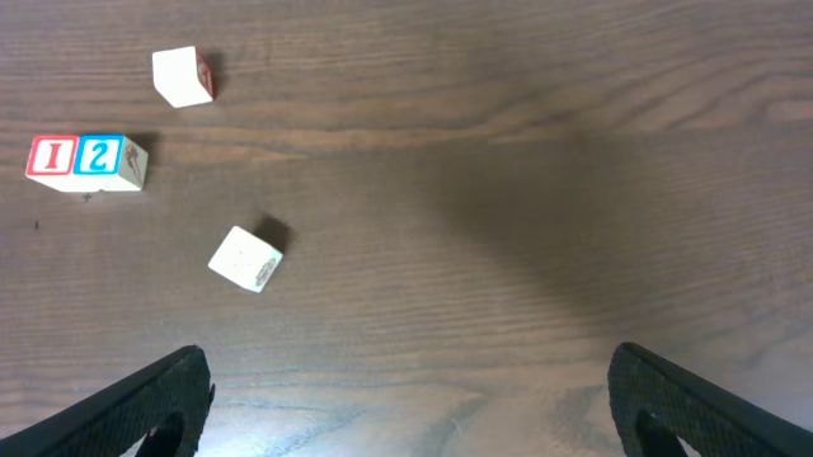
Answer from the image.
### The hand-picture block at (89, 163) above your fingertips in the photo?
Yes.

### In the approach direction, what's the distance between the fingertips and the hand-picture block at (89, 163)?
19.2 cm along the approach axis.

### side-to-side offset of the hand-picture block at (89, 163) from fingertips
That's 21.0 cm left.

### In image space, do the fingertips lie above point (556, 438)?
Yes.

